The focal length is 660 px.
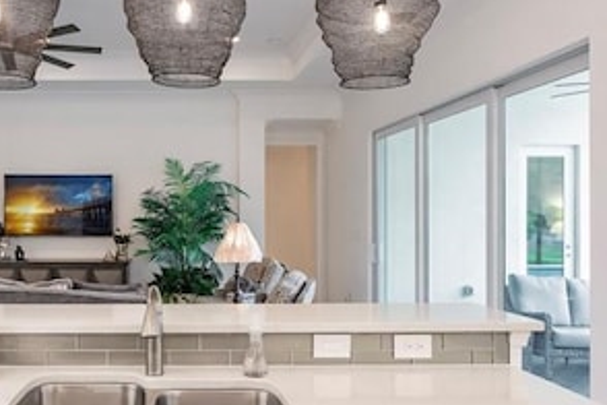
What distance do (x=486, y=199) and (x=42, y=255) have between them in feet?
15.0

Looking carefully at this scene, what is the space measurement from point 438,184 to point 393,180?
3.29 feet

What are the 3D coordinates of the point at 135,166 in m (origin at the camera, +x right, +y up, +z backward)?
(-1.89, 0.40, -7.14)

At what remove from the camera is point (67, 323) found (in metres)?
1.91

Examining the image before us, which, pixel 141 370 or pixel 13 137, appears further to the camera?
pixel 13 137

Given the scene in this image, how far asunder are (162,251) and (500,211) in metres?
3.60

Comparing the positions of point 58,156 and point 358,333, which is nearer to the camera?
point 358,333

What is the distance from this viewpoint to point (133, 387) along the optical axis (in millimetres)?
1849

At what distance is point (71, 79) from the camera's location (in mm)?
6459

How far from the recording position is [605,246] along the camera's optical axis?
3.53 m

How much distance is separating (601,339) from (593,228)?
0.55 metres

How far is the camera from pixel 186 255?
268 inches

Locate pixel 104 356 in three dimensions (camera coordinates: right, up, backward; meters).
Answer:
(-0.61, -0.47, -1.93)

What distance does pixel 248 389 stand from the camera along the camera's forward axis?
185cm

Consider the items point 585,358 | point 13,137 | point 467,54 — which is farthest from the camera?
point 13,137

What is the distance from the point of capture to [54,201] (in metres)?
6.82

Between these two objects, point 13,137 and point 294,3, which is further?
point 13,137

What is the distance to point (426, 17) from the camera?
6.94ft

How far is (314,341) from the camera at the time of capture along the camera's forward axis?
2.07 meters

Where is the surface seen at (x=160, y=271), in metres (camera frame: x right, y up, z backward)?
(-1.58, -0.76, -7.03)

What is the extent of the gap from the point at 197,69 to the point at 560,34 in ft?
8.51

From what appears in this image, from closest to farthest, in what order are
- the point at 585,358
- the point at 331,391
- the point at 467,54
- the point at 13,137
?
the point at 331,391 < the point at 585,358 < the point at 467,54 < the point at 13,137

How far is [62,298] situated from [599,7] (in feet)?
10.00
